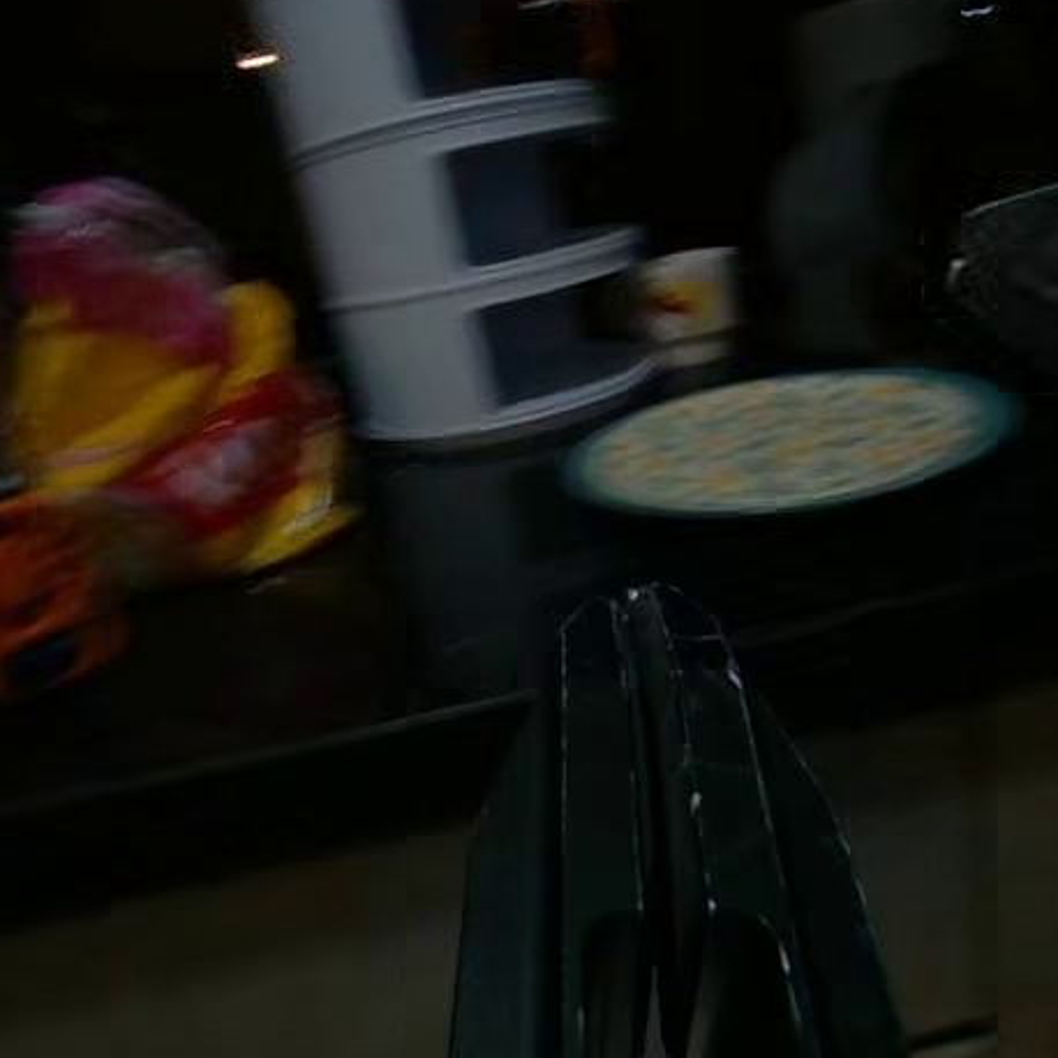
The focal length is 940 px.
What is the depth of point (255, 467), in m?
0.483
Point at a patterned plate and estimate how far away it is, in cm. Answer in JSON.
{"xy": [818, 440], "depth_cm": 48.0}
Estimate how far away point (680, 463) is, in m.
0.488
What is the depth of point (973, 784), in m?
0.390
